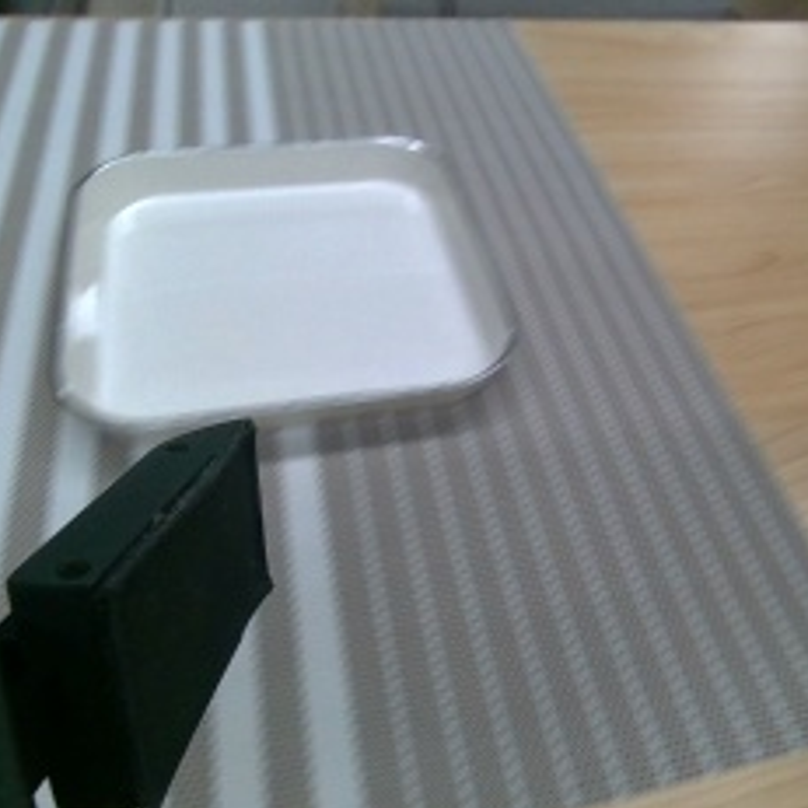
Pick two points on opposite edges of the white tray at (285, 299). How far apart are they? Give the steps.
Physical size ~ 15.1 cm
Edge pixels: (65, 297), (488, 271)
Apparent size = sqrt((488 - 65)**2 + (297 - 271)**2) = 424 px
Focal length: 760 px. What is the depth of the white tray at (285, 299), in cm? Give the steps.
Distance = focal length * physical size / apparent size = 760 * 15.1 / 424 = 27.1 cm
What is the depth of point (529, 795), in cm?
18.6
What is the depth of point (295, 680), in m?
0.199
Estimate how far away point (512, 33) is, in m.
0.467
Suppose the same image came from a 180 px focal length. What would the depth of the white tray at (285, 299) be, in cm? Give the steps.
Distance = focal length * physical size / apparent size = 180 * 15.1 / 424 = 6.4 cm
